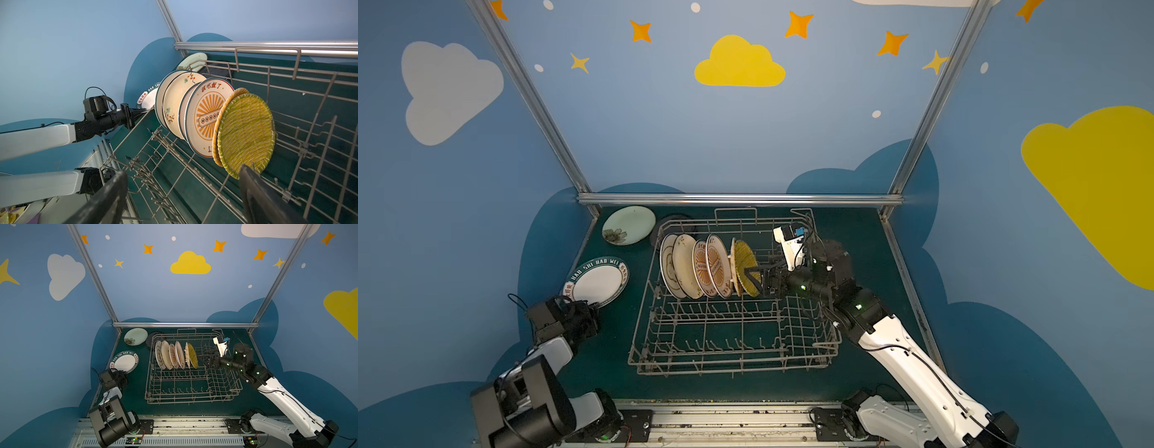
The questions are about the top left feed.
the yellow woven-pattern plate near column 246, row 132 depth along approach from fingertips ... 17.0 centimeters
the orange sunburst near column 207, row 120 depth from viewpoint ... 33.4 centimeters
